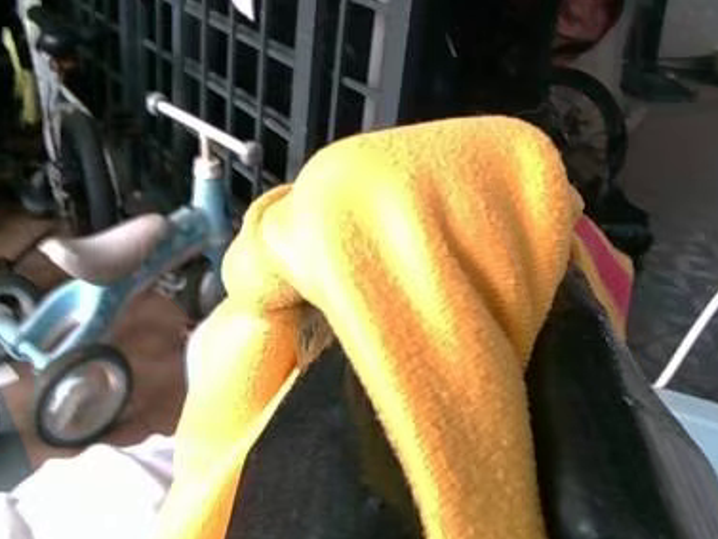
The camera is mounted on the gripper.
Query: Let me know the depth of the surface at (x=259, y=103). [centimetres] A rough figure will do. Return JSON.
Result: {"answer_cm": 142}
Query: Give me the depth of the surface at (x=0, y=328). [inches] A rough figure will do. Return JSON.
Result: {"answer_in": 52}
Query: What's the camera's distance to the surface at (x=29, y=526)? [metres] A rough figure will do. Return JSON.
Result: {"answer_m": 0.37}
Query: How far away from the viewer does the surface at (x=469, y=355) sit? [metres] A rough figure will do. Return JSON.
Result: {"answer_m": 0.06}
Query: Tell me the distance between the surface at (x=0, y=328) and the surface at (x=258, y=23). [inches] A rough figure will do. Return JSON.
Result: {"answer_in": 27}
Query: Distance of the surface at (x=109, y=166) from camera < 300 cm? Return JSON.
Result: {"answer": true}
